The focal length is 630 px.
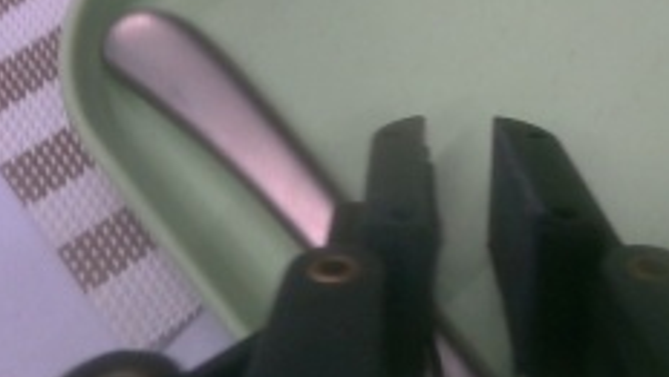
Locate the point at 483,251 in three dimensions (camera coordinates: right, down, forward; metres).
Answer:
(0.028, 0.012, 0.116)

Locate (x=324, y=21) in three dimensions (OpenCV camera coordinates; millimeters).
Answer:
(-2, -36, 131)

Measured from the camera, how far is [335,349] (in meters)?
0.06

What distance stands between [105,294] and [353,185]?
51mm

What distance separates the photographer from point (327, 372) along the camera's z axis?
0.06 m

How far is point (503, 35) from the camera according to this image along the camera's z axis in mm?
125

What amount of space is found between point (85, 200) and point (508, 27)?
93 millimetres

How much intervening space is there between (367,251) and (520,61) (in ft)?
0.22

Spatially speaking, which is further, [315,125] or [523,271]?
[315,125]

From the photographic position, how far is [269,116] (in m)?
0.13

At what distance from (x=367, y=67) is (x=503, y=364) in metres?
0.06

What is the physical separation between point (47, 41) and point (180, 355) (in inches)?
2.96

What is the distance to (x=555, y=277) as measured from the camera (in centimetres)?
7.5

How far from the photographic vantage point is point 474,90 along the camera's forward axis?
0.404 ft

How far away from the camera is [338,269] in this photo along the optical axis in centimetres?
7.4

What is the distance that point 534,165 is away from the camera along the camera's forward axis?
84mm

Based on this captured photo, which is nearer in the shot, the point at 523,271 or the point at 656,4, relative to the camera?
the point at 523,271

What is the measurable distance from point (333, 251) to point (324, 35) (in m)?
0.07

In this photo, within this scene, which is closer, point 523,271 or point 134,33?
point 523,271

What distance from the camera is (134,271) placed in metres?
0.13

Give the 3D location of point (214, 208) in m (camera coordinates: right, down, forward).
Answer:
(-0.023, 0.004, 0.126)
